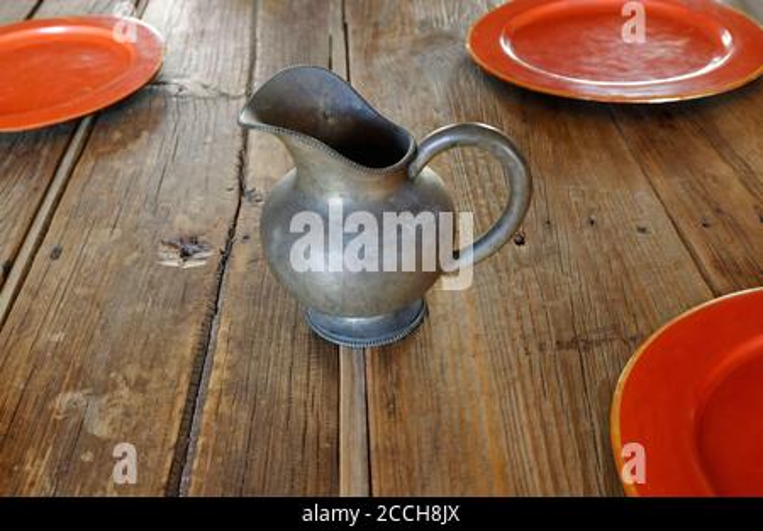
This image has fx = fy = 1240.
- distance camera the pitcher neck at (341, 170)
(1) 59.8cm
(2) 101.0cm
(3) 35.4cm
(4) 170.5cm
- 1
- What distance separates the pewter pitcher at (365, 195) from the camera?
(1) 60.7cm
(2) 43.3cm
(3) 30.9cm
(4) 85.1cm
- 1
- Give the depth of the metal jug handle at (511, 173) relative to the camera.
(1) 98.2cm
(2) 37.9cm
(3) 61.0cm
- 3
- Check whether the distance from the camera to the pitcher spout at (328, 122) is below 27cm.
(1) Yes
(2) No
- 2
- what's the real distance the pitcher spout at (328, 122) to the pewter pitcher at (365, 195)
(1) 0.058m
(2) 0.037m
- 1
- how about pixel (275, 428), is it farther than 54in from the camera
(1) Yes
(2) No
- 2
